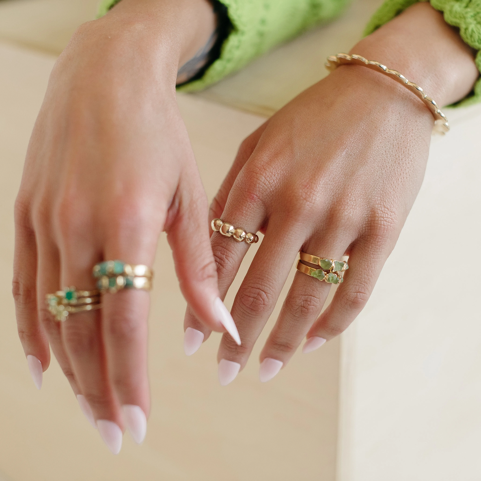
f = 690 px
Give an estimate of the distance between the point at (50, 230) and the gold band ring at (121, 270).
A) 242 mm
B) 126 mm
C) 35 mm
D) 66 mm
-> C) 35 mm
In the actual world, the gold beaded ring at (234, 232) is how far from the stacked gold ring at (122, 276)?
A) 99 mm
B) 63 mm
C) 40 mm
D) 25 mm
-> B) 63 mm
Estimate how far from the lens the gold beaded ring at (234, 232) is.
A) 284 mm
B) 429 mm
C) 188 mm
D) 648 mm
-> A) 284 mm
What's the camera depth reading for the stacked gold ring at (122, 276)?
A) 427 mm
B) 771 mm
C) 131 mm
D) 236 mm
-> D) 236 mm
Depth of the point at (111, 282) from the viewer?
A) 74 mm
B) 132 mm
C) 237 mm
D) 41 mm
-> C) 237 mm
